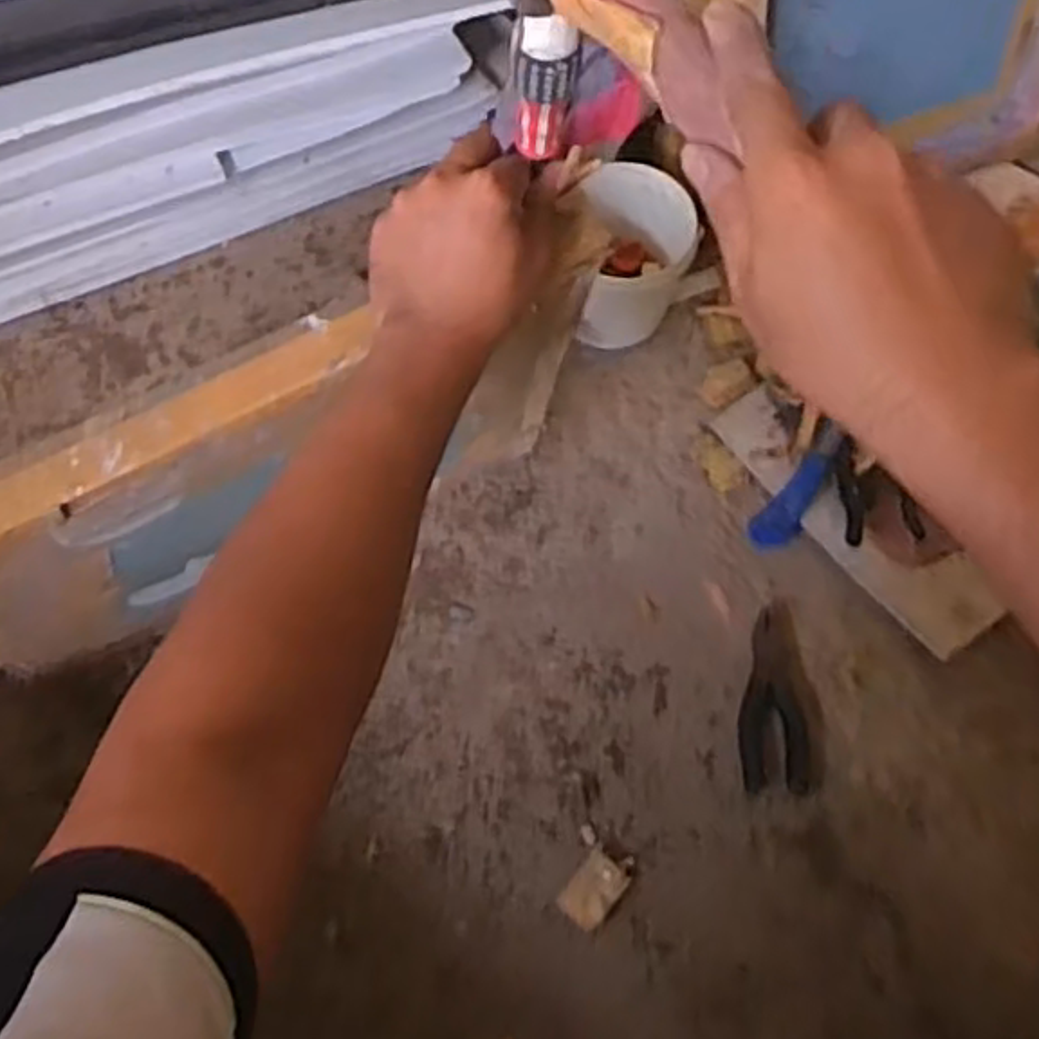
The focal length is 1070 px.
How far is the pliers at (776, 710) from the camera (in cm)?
86.0
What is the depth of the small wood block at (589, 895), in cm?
78.7
